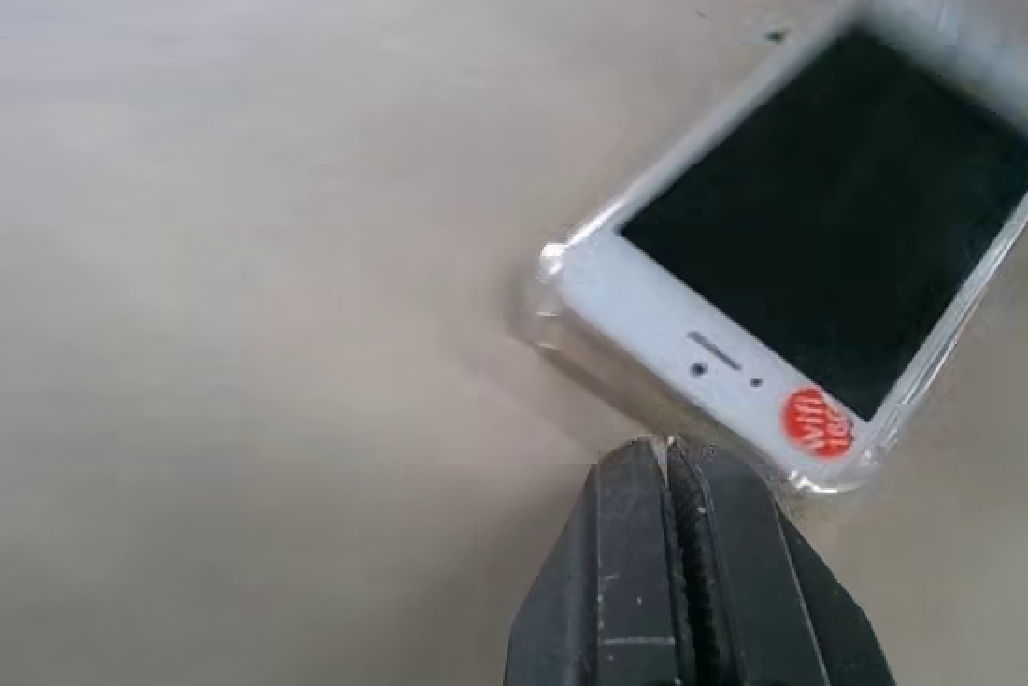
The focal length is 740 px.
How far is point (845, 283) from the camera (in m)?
0.13
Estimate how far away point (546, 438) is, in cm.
11.1
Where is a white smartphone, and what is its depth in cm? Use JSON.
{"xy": [795, 266], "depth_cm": 13.0}
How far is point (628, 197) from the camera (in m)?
0.13
